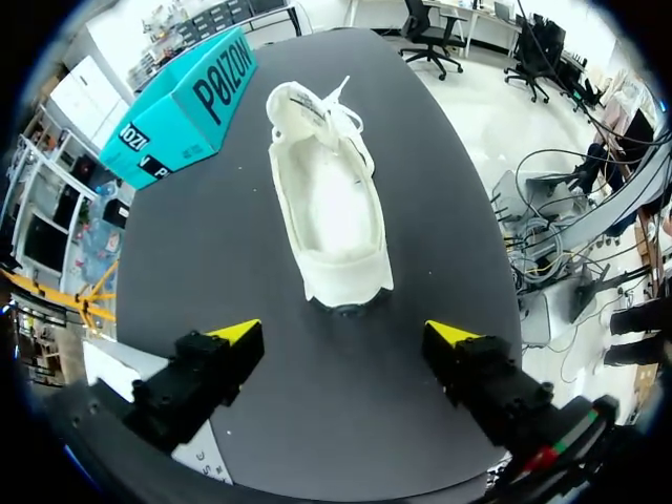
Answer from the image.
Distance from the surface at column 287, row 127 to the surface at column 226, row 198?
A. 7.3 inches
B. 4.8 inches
A
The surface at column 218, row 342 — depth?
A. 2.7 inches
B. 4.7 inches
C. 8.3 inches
A
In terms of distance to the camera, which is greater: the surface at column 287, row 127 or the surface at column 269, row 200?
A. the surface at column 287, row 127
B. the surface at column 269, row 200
B
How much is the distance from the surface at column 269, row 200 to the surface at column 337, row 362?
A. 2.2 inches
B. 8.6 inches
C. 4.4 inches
B
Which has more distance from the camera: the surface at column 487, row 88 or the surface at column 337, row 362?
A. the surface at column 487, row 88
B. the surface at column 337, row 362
A
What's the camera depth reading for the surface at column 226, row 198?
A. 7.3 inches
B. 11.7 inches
B
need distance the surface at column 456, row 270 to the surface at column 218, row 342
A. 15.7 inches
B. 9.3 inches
B
